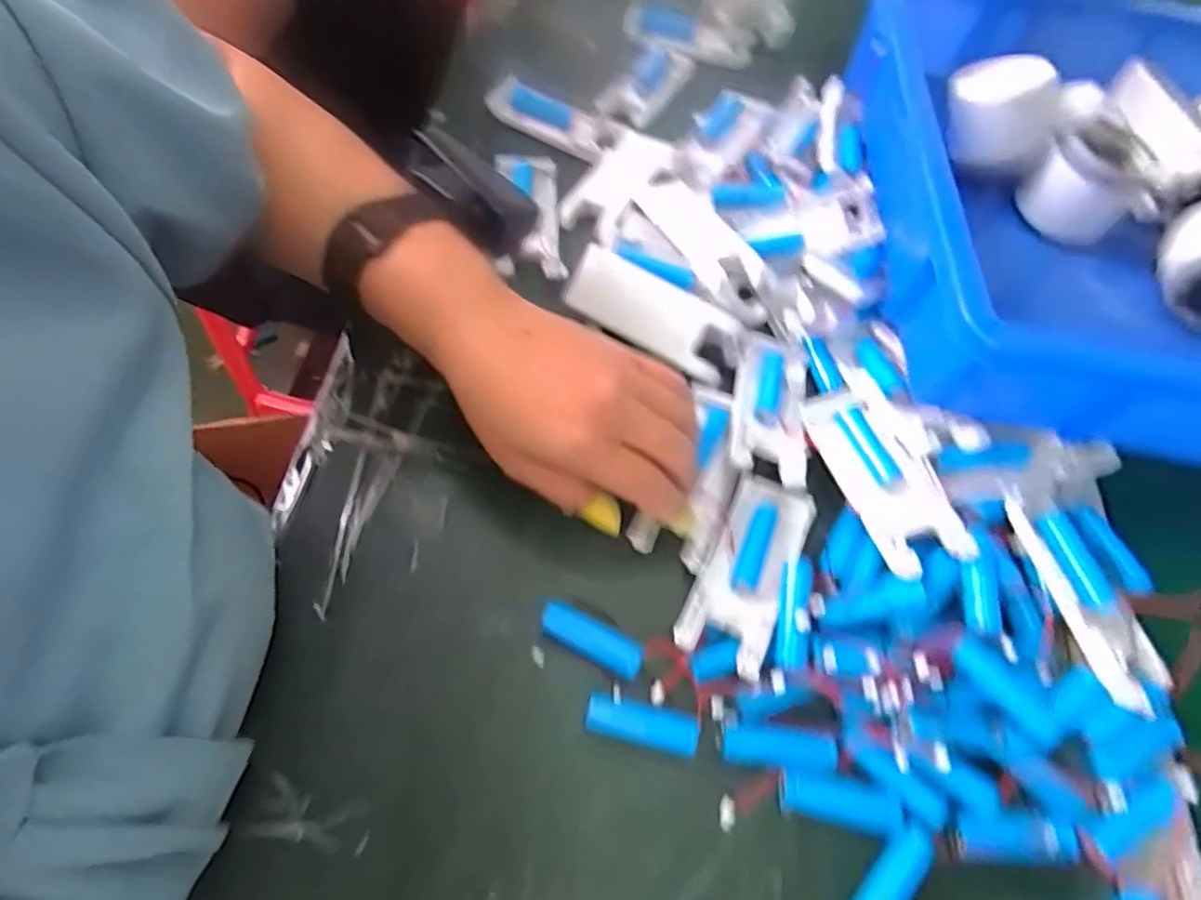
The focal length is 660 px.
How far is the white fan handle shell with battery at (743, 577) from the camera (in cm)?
32.3
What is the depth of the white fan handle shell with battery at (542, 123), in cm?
49.7
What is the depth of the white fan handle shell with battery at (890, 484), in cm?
34.2
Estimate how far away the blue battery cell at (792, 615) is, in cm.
30.7
